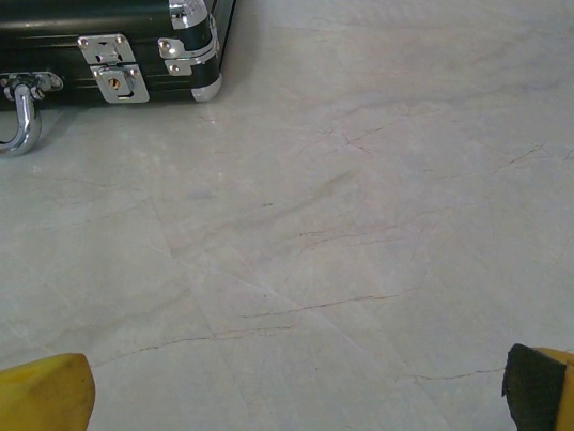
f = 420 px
Which one is more distant from the lens: the point at [335, 24] or the point at [303, 341]? Return JSON.
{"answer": "point at [335, 24]"}

So how far away from us is the point at [62, 142] in this picture, in cm? Return JSON.
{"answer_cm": 24.3}

Determine whether the point at [60, 363] is positioned at a distance of less than 4 cm from the camera. Return JSON.
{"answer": false}

The point at [173, 208] and the point at [62, 142]: distance, in cm? Return JSON.
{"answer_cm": 9.2}

How far back from the lens is the point at [173, 208], in cm? Return JSON.
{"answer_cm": 20.6}

From the camera's point of view, is the point at [126, 90] or the point at [342, 343] farther away? Return JSON.
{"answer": "point at [126, 90]"}

